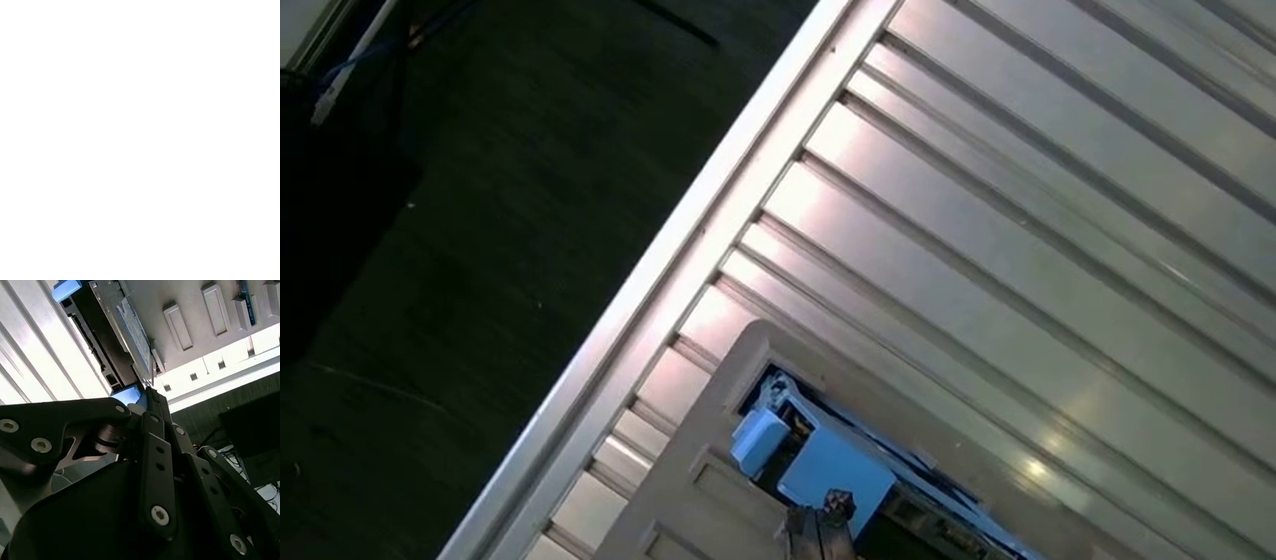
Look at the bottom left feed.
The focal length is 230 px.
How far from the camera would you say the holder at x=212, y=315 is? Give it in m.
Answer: Approximately 0.264 metres.
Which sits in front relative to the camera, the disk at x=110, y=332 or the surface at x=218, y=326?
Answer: The disk at x=110, y=332 is nearer.
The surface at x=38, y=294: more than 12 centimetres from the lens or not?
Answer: yes
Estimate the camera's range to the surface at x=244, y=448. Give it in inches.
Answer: That's 39.6 inches.
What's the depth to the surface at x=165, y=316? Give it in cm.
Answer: Roughly 26.4 centimetres from the viewpoint.
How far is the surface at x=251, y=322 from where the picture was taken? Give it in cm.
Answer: The depth is 25.5 centimetres.
